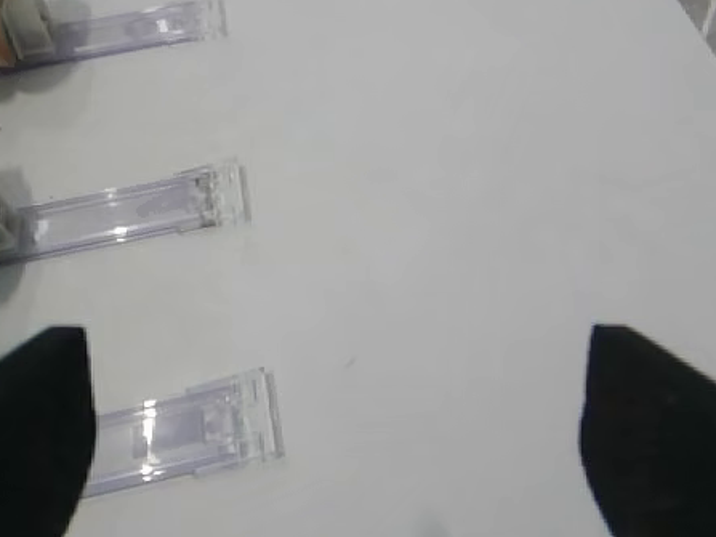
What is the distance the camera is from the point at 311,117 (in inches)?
17.13

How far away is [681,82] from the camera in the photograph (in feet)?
1.407

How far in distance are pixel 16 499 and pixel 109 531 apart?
0.239m

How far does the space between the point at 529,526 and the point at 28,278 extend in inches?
10.24

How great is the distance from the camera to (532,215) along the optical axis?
1.273ft

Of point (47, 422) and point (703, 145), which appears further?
point (703, 145)

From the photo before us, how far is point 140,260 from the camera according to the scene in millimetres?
389

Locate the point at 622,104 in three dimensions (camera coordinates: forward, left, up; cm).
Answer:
(42.3, -14.3, 8.9)

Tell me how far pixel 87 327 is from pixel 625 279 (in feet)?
0.826

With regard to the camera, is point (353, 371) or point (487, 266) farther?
point (487, 266)

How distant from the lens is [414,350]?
352mm

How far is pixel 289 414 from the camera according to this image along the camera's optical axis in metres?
0.339

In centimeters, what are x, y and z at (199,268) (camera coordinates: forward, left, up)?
(38.4, 7.8, 0.0)

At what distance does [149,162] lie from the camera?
42.5cm

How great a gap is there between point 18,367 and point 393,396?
250mm

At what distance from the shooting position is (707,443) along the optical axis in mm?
89

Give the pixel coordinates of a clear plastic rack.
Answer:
[117, 213]

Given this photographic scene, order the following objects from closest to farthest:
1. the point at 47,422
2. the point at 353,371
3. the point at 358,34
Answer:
the point at 47,422
the point at 353,371
the point at 358,34
